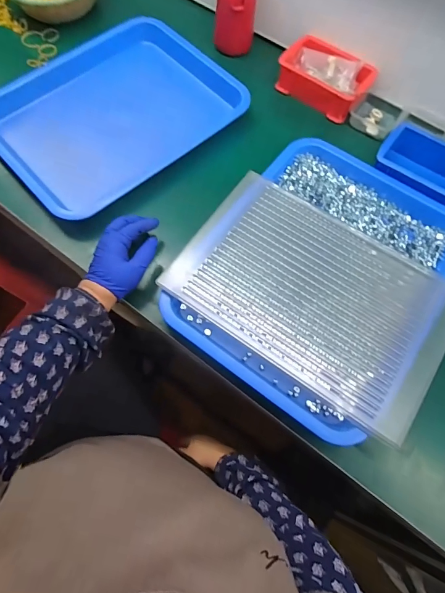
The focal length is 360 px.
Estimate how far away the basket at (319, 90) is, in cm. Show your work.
Edges: (282, 53), (363, 99)
Actual span ~ 16.5 cm
Span in the image = sqrt((363 - 282)**2 + (99 - 53)**2) = 93 px
Depth = focal length * actual span / span in the image = 360 * 16.5 / 93 = 63.9 cm
